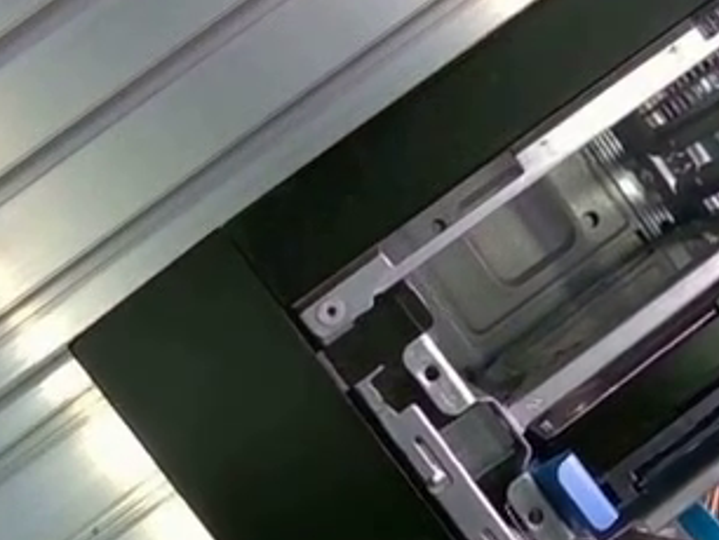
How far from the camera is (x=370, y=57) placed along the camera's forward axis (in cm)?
35.1

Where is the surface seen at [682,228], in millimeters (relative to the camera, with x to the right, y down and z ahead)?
(117, -15, 329)

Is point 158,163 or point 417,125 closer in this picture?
point 417,125

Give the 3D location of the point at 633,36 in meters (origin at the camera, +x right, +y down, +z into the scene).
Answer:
(0.052, -0.044, 0.173)

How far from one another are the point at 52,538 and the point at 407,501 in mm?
217

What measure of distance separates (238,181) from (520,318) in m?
0.115

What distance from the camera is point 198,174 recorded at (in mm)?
349

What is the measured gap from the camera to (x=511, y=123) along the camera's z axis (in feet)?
0.564

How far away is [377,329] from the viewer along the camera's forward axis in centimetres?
17.6

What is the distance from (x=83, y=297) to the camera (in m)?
0.347

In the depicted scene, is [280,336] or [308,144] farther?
[308,144]

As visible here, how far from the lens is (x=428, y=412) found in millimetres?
186

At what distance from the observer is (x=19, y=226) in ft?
1.143

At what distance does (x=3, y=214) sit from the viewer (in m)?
0.349

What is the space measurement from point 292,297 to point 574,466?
0.065m

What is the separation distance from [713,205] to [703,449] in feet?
0.468

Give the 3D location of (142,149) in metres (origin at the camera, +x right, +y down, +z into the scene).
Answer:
(-0.078, -0.043, 0.349)

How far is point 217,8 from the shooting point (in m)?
0.352

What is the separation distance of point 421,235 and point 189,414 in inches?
2.12

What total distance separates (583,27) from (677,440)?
3.44 inches

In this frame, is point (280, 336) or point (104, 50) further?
point (104, 50)
